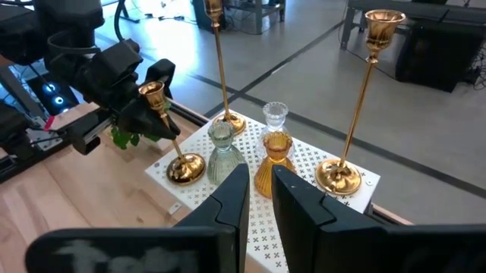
How far to go forward till I'm level with the short gold candlestick near <186, 169>?
263 mm
Is the short gold candlestick near <186, 169> sitting left or right of the fingertips?
Left
